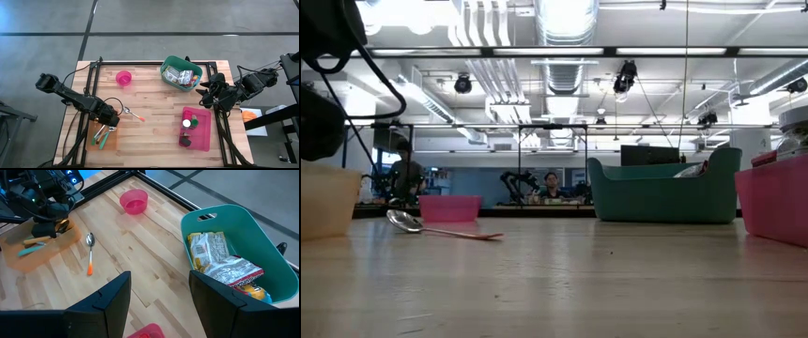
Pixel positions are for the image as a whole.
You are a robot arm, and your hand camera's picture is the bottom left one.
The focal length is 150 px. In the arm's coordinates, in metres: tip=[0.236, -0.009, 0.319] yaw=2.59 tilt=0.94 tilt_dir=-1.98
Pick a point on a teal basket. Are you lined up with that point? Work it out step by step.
Teal basket: pixel (261, 240)
Going straight down, the gripper lands at: (178, 330)
Error right in the picture ≈ 0.228 m
Error up in the picture ≈ 0.190 m
Picture right, in the arm's axes = (cos(yaw), sin(yaw)) = (cos(2.59), sin(2.59)) = (-0.852, 0.524)
Picture up, in the arm's axes = (-sin(yaw), cos(yaw)) = (-0.524, -0.852)
Move = error right * picture right + error up * picture up = 0.228 * (-0.852, 0.524) + 0.190 * (-0.524, -0.852) = (-0.294, -0.042) m
New position = tip + move = (0.236, -0.009) + (-0.294, -0.042) = (-0.058, -0.051) m
Length of the move = sqrt((-0.294)^2 + (-0.042)^2) = 0.297 m
Lined up (within 0.02 m)? 0.297 >= 0.02, so no
